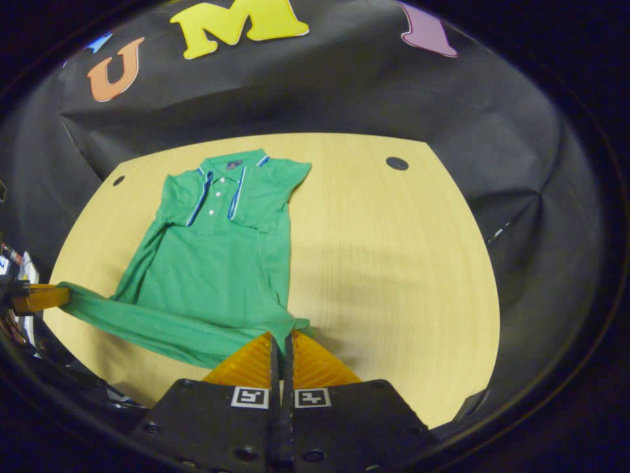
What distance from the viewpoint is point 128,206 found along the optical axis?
1.213ft

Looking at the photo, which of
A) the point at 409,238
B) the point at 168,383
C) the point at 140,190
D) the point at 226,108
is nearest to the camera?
the point at 168,383

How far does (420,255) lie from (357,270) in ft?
0.352

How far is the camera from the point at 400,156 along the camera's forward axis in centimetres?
46.5

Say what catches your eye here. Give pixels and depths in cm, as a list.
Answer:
- shirt (217, 262): 28.2 cm

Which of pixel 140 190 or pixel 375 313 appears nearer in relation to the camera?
pixel 375 313

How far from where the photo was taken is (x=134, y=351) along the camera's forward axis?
180 millimetres

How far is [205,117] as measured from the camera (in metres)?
0.491

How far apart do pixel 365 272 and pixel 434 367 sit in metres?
0.189

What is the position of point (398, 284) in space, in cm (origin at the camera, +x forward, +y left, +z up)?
(26.9, -11.8, -7.2)

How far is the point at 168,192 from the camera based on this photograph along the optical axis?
369 mm

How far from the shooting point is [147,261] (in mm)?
264

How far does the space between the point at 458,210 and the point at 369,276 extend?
0.265 metres

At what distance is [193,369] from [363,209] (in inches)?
14.89

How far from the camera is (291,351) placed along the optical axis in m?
0.105

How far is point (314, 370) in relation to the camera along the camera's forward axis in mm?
86

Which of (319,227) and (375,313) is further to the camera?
(319,227)

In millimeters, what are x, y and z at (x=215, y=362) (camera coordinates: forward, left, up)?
(177, 105, -161)
